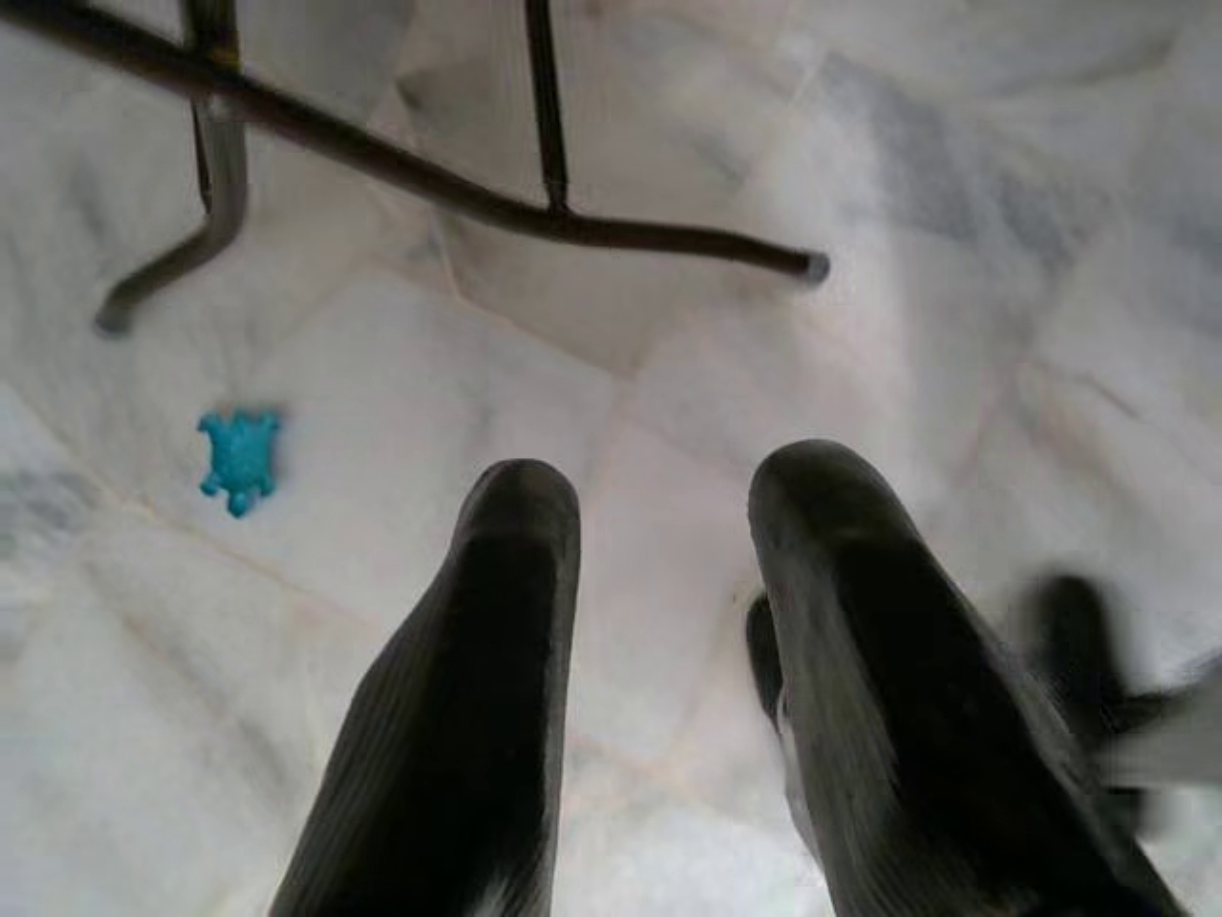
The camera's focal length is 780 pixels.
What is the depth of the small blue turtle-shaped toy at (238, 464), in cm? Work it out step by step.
Actual size ≈ 9.2 cm
Endpoints: (238, 411), (238, 516)
Size in the image = 516 − 411 = 105 px
Depth = focal length × actual size ÷ size in the image = 780 × 9.2 ÷ 105 = 68.3 cm
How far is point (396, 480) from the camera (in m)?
0.676
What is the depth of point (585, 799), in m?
0.655
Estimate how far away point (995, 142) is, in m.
0.659
